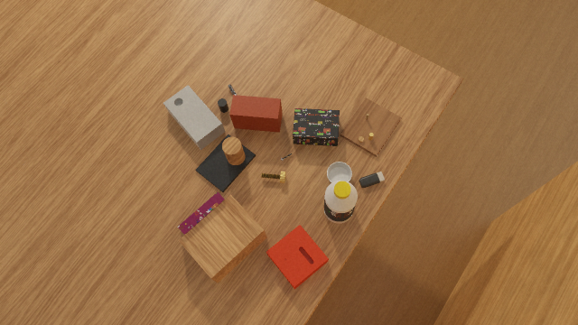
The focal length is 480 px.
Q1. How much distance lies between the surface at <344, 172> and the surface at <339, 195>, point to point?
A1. 15.9 cm

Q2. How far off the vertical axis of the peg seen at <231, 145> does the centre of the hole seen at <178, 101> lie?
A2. 17.0 cm

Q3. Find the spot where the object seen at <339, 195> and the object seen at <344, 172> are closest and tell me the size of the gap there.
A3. 1.4 cm

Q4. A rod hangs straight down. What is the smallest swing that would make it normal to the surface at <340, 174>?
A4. 0°

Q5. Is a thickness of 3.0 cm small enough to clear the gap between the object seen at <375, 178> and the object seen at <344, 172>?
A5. no

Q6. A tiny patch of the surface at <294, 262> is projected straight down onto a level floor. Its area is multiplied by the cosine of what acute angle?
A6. 0°

